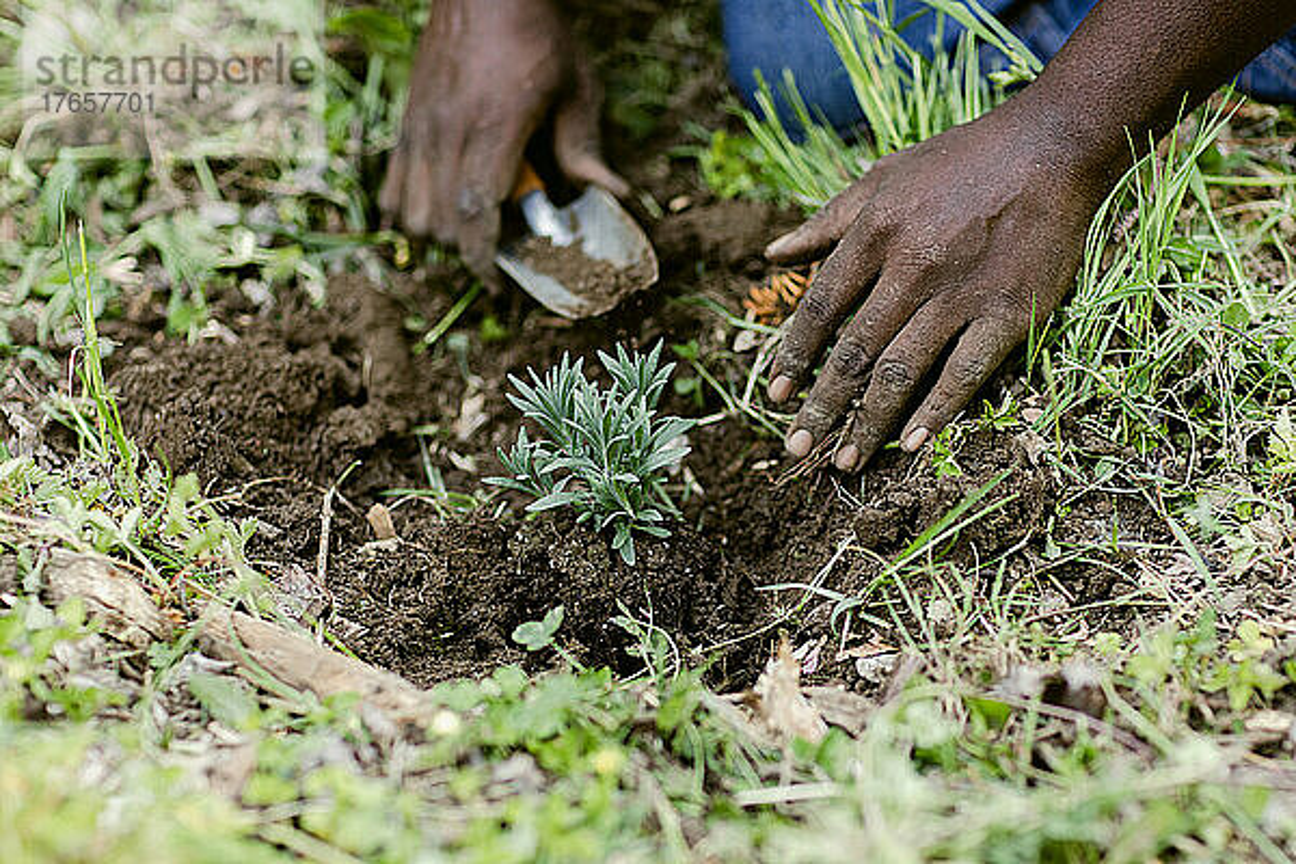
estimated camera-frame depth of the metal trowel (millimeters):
801
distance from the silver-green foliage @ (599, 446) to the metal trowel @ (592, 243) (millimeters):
178
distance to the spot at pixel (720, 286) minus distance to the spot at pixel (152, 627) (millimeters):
188
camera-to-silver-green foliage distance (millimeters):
660
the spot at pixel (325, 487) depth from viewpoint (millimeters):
739
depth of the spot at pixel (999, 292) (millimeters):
662
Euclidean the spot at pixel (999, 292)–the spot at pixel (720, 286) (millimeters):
186
